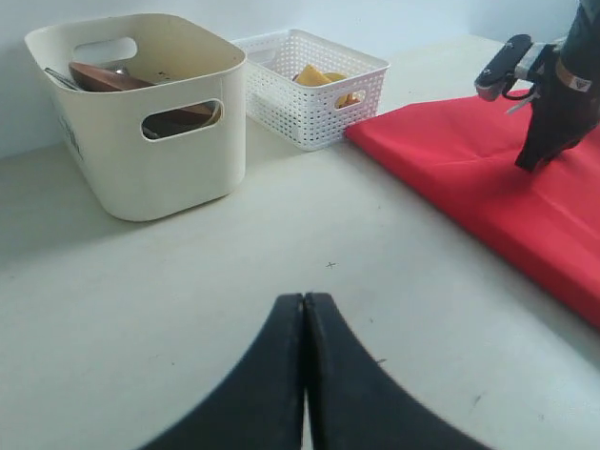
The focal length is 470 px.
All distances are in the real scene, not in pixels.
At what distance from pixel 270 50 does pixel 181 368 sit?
0.560 meters

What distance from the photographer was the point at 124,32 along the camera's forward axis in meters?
0.583

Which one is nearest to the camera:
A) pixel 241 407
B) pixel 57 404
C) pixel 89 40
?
pixel 241 407

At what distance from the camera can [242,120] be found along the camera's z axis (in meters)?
0.482

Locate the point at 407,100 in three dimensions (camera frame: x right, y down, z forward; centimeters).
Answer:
(17.4, -20.2, 75.5)

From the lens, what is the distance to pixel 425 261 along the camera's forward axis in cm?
44.2

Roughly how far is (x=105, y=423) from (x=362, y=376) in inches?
11.40

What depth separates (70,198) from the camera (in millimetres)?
505

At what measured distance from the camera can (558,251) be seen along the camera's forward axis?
16.95 inches

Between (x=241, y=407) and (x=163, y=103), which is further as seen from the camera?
(x=163, y=103)

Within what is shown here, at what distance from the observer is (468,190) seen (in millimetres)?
509

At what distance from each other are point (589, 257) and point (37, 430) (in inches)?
17.85

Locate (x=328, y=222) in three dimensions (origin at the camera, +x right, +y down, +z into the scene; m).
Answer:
(0.029, -0.003, 0.484)

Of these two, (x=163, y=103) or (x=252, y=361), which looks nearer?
(x=252, y=361)

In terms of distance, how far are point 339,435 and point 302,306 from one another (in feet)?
0.151

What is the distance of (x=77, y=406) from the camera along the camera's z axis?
0.322 m

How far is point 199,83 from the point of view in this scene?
16.26 inches

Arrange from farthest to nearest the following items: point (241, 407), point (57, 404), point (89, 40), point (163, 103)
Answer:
point (89, 40) → point (163, 103) → point (57, 404) → point (241, 407)

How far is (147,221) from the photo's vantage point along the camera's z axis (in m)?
0.477

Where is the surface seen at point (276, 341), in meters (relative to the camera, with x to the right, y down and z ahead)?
(-0.004, 0.022, 0.091)

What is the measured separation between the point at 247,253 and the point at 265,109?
0.269 metres

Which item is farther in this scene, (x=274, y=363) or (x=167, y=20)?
(x=167, y=20)

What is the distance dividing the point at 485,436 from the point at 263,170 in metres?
0.361
